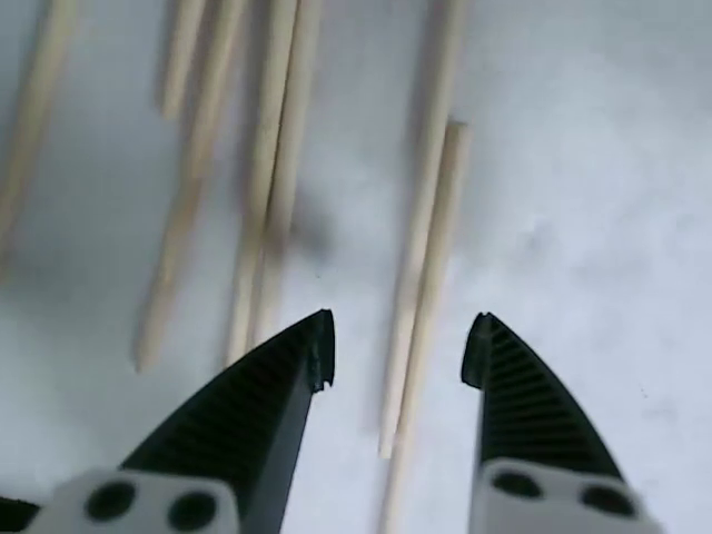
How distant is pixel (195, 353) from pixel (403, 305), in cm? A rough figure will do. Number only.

6

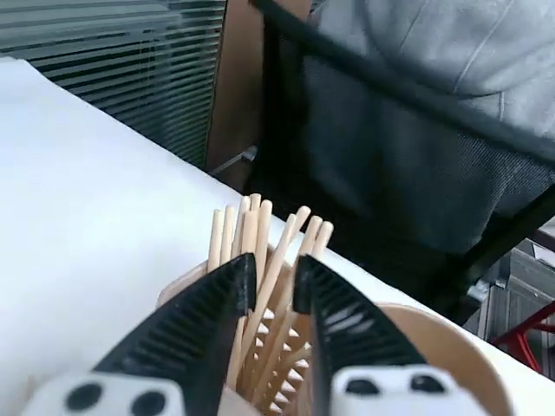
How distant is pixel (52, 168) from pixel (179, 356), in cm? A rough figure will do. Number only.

45

